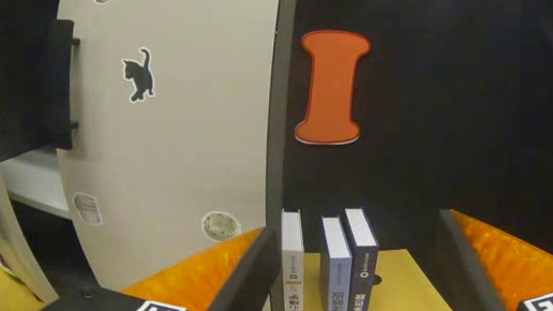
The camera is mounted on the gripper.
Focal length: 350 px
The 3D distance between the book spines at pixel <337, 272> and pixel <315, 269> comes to 0.365 meters.
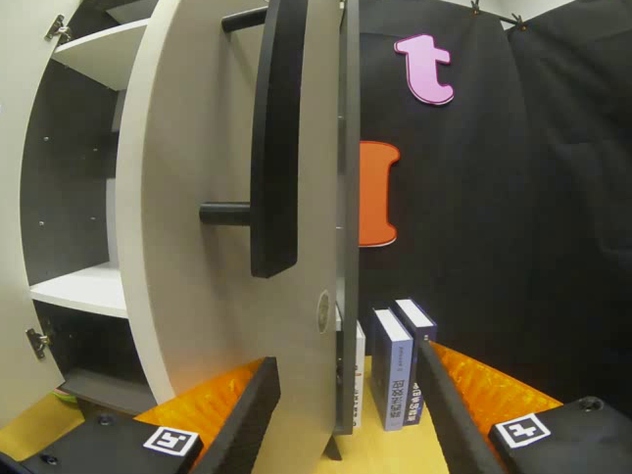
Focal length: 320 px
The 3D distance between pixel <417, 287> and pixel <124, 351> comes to 0.787 meters.
